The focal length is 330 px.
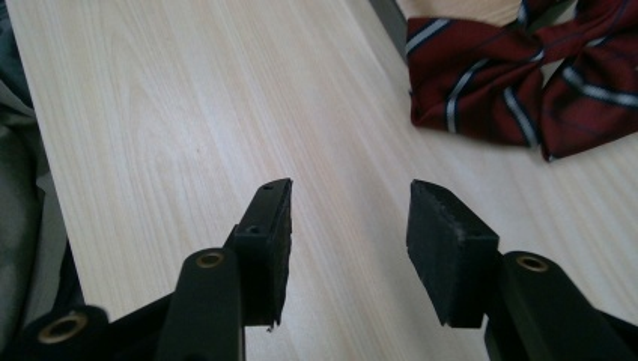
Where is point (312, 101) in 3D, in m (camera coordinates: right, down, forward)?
(-0.004, -0.047, 0.197)

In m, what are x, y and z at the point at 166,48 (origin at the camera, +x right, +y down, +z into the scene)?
(-0.100, -0.087, 0.214)

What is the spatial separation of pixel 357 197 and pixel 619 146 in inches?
5.65

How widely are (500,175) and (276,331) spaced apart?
0.489 feet

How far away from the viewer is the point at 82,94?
21.5 cm

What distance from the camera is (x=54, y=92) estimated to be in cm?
21.7

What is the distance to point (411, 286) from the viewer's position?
17.3 centimetres

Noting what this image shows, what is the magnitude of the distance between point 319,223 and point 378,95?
0.083 m

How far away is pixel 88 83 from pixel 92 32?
0.125ft

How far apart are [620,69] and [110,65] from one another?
0.287m

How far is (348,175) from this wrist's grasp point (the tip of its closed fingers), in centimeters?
7.6

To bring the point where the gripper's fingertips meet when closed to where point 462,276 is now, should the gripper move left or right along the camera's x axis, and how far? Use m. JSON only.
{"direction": "right", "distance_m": 0.023}

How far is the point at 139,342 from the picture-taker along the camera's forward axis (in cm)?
6.2

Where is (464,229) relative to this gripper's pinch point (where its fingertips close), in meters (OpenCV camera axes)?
(0.023, 0.004, -0.041)

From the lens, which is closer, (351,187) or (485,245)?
(485,245)

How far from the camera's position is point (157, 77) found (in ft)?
0.693

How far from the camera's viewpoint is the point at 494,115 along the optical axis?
16.9 centimetres

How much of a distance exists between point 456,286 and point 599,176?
0.519 feet

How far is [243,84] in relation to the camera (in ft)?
0.669

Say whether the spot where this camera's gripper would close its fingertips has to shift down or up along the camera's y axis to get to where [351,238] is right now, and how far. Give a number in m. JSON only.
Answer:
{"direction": "down", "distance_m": 0.026}

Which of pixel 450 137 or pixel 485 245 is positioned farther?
pixel 450 137

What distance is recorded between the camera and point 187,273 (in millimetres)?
65

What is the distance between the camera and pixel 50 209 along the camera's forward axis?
272mm

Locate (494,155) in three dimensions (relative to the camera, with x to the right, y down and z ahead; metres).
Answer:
(0.097, -0.014, 0.181)

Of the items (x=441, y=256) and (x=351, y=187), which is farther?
(x=351, y=187)
